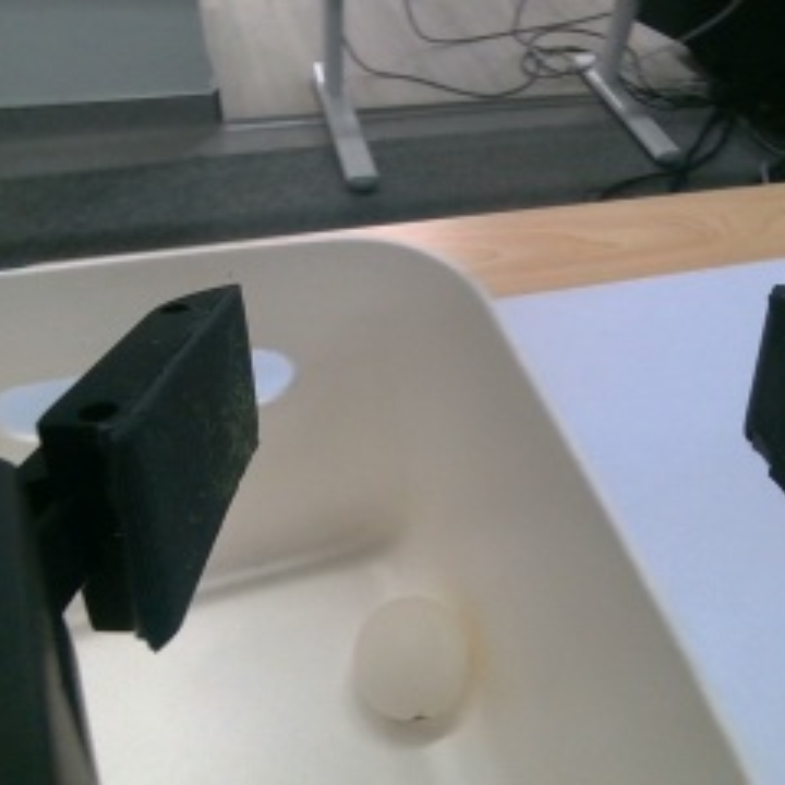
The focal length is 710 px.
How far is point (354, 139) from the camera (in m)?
1.669
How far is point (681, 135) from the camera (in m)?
1.975
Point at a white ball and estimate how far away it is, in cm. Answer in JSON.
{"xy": [413, 662], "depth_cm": 25.3}
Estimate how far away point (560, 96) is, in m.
2.040
